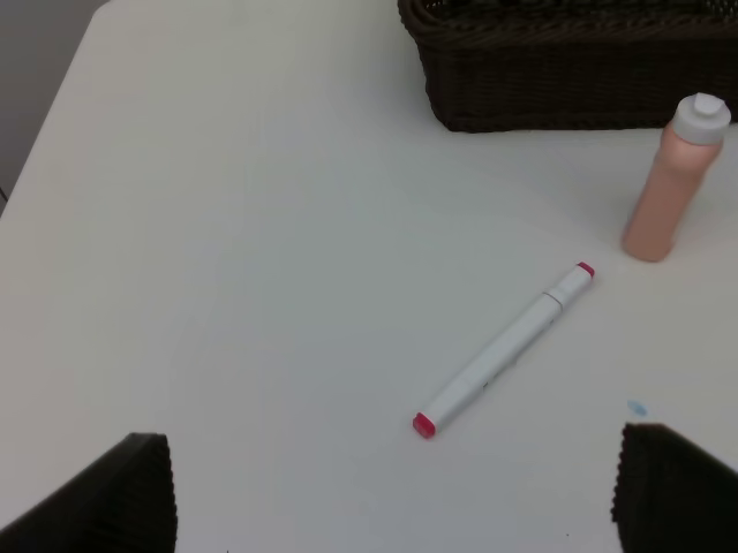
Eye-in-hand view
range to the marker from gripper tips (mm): 269
